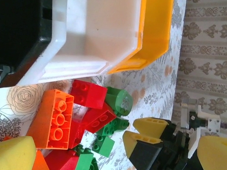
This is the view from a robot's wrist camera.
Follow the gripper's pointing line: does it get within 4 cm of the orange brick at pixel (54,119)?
no

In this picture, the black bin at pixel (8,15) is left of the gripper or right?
left

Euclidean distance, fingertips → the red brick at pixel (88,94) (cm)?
14.0 cm

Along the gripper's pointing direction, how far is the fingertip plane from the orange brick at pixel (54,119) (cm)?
8.5 cm

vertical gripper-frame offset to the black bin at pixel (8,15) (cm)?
up: 5.8 cm

